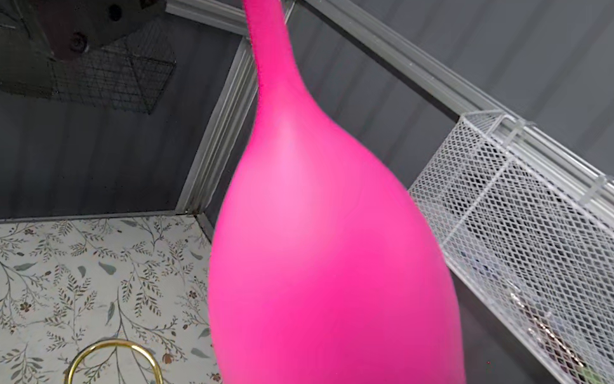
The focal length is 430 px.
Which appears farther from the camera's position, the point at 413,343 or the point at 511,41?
the point at 511,41

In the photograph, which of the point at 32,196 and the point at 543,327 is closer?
the point at 543,327

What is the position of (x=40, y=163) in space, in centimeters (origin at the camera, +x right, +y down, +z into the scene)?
(-44.1, -4.4, 65.8)

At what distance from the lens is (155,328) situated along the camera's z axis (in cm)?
61.3

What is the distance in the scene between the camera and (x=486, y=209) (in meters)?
0.40

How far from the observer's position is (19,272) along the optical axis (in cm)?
56.7

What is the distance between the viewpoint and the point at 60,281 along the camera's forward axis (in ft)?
1.94

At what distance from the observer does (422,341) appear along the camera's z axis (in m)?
0.11

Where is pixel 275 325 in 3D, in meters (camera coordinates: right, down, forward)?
(-0.009, 0.031, 0.107)

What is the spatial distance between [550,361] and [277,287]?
1.096 ft

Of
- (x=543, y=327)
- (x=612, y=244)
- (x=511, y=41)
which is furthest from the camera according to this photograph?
(x=511, y=41)

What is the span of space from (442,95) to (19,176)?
2.119 ft

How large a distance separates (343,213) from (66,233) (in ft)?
2.27

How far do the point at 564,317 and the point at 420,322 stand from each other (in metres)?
0.34

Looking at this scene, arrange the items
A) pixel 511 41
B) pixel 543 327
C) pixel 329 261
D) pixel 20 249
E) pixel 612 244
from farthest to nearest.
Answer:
pixel 20 249, pixel 511 41, pixel 543 327, pixel 612 244, pixel 329 261

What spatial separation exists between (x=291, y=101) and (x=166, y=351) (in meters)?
0.58

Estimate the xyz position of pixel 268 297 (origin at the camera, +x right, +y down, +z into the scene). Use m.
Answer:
(-0.010, 0.025, 0.107)

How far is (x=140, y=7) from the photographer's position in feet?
0.60

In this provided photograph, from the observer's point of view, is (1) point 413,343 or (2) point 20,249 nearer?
(1) point 413,343

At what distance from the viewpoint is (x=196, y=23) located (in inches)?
26.75

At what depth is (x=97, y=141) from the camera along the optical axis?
69.8 cm

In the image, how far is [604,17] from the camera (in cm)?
44.0

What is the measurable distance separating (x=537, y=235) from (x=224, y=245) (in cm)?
35.8
